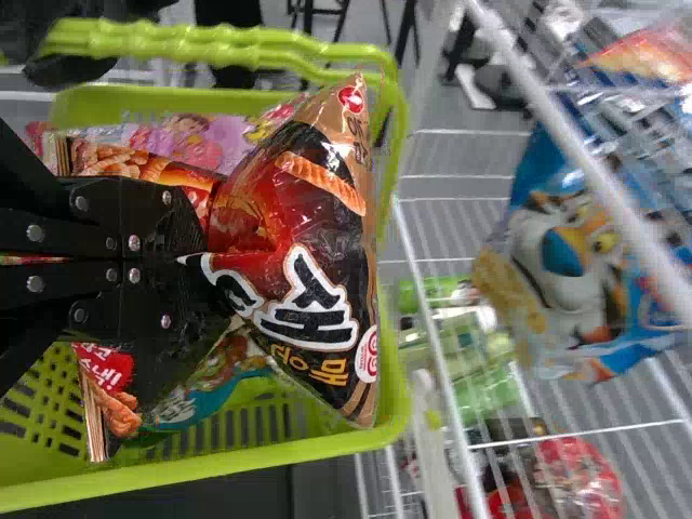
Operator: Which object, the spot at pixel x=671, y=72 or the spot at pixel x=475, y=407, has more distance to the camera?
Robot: spot at pixel x=475, y=407
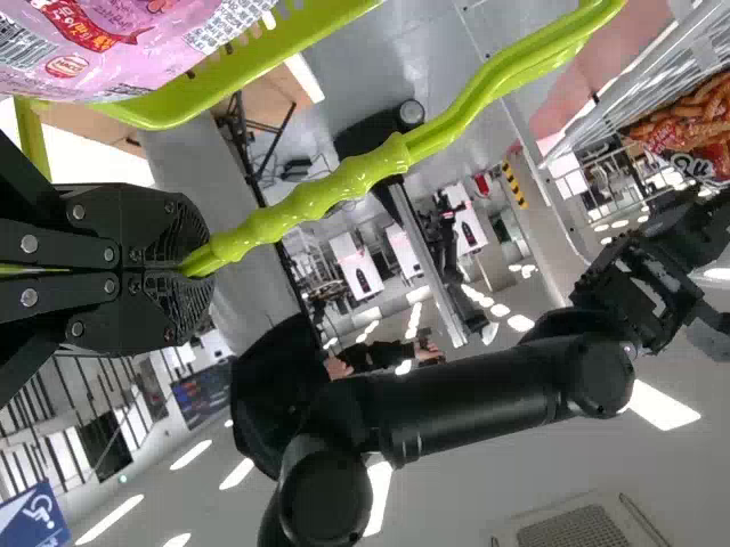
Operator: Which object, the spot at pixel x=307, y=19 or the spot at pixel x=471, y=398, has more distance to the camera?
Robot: spot at pixel x=471, y=398
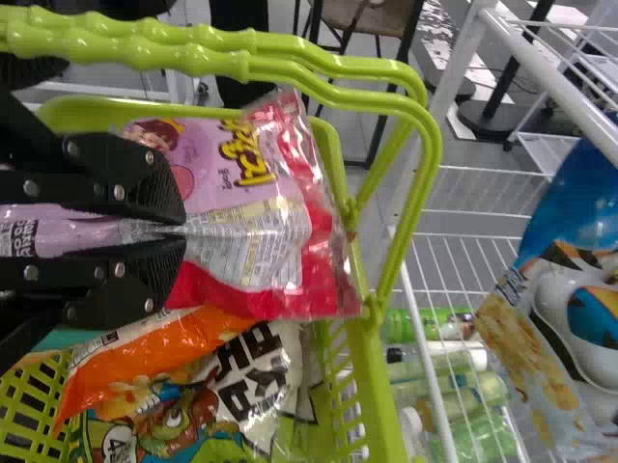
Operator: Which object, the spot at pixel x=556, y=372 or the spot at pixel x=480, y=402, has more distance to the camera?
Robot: spot at pixel x=480, y=402
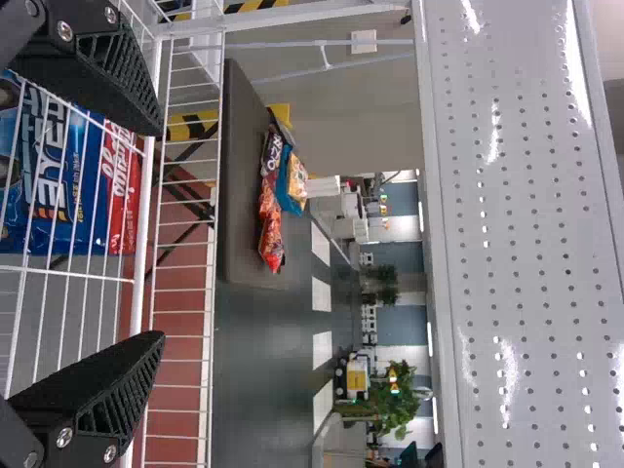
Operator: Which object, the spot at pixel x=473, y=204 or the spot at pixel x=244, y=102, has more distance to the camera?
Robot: spot at pixel x=244, y=102
